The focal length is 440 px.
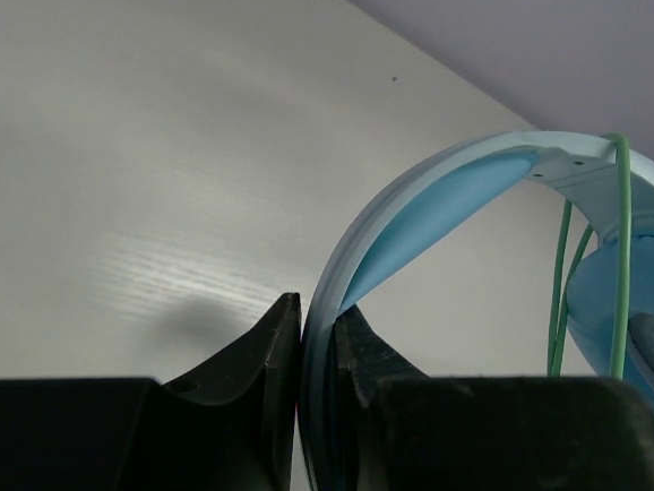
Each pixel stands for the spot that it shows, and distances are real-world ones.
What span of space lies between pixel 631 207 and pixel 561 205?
0.482 meters

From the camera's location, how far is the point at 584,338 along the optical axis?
198 mm

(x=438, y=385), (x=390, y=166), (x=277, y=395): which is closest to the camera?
(x=438, y=385)

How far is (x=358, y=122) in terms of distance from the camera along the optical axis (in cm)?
41.9

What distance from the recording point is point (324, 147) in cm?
38.8

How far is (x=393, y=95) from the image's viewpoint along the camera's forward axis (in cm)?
45.7

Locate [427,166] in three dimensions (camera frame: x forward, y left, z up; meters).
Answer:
(0.129, -0.029, 0.023)

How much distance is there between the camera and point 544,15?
45.7cm

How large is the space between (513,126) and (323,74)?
0.298m

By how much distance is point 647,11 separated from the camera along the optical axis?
443 millimetres

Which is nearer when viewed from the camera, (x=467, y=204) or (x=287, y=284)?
(x=467, y=204)

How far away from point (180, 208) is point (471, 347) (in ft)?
0.978

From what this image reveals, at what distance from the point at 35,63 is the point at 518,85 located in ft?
1.681

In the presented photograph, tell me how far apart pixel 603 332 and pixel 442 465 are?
0.638ft

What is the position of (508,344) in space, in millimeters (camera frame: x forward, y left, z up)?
(460, -192, -105)

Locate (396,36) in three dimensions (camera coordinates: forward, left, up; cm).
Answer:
(48.6, -7.6, 22.8)

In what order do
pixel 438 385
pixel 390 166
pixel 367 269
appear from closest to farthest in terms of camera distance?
pixel 438 385 < pixel 367 269 < pixel 390 166

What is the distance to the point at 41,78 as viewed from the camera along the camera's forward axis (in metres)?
0.277

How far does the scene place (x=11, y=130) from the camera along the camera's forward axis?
26.1cm

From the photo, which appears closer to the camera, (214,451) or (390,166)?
(214,451)

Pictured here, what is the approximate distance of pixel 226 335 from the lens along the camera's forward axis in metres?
0.300

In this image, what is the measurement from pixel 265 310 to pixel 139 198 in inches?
4.48

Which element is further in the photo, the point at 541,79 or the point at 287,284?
the point at 541,79
